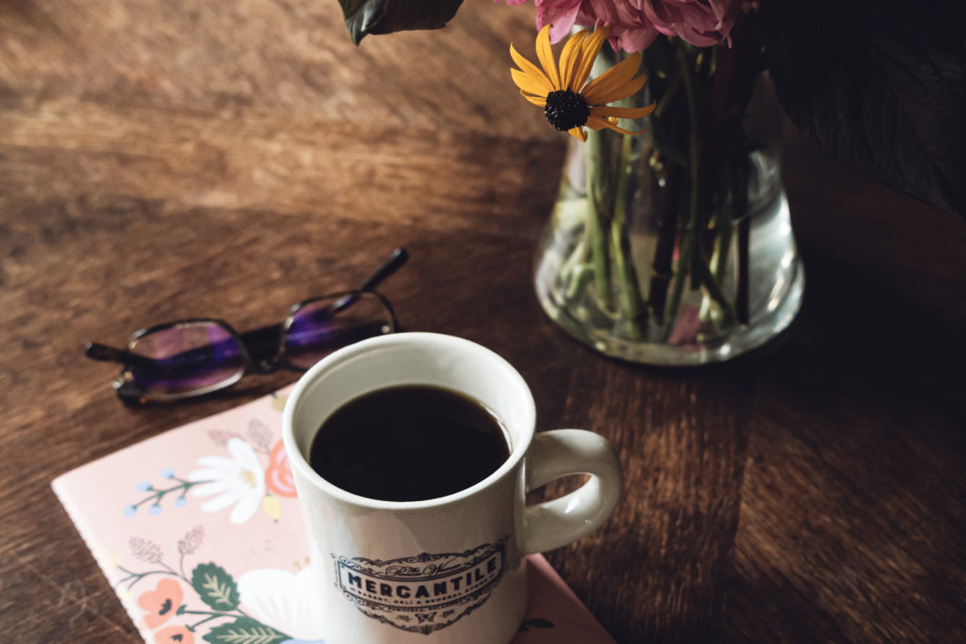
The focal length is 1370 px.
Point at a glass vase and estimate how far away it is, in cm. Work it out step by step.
Position in the image: (677, 219)
Endpoints: (639, 361), (723, 45)
Size in the image = √((723 − 639)² + (361 − 45)²) = 327 px
Real size ≈ 13.9 cm
Depth = focal length × real size ÷ size in the image = 1370 × 13.9 ÷ 327 = 58.2 cm
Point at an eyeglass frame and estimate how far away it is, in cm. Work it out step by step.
Position in the image: (240, 338)
Endpoints: (115, 378), (406, 260)
Size in the image = √((406 − 115)² + (378 − 260)²) = 314 px
Real size ≈ 14.3 cm
Depth = focal length × real size ÷ size in the image = 1370 × 14.3 ÷ 314 = 62.4 cm
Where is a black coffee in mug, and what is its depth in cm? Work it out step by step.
Position in the image: (409, 443)
Endpoints: (309, 451), (507, 437)
Size in the image = √((507 − 309)² + (451 − 437)²) = 198 px
Real size ≈ 7.3 cm
Depth = focal length × real size ÷ size in the image = 1370 × 7.3 ÷ 198 = 50.5 cm
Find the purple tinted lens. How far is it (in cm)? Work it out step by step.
Position in the image: (186, 359)
Endpoints: (128, 367), (242, 352)
Size in the image = √((242 − 128)² + (367 − 352)²) = 115 px
Real size ≈ 5.2 cm
Depth = focal length × real size ÷ size in the image = 1370 × 5.2 ÷ 115 = 61.9 cm
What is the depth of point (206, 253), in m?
0.678
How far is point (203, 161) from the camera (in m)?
0.734
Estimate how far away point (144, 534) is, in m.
0.558
